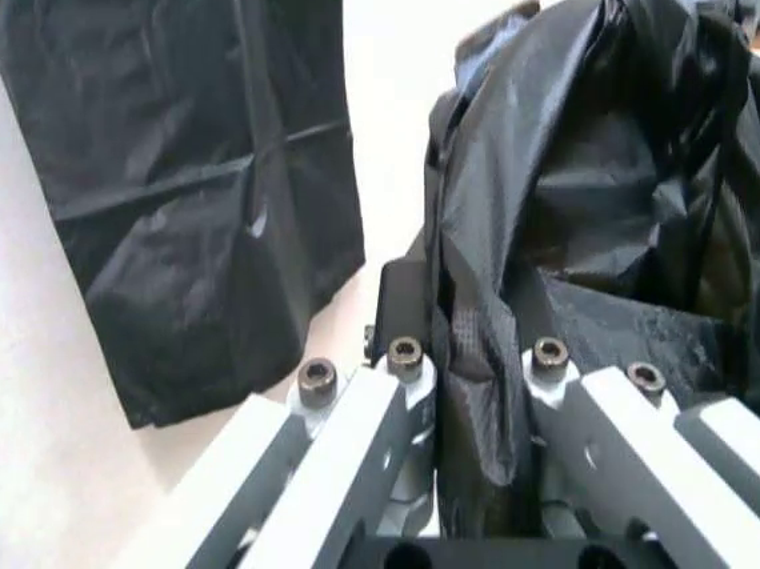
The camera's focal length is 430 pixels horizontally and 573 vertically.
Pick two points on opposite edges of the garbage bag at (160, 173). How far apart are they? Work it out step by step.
Physical span ≈ 26.3 cm
Edge pixels: (41, 181), (352, 161)
Span in the image = √((352 - 41)² + (181 - 161)²) = 312 px
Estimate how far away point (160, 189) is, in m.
0.30
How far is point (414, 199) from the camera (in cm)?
59.7
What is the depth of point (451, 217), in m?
0.11
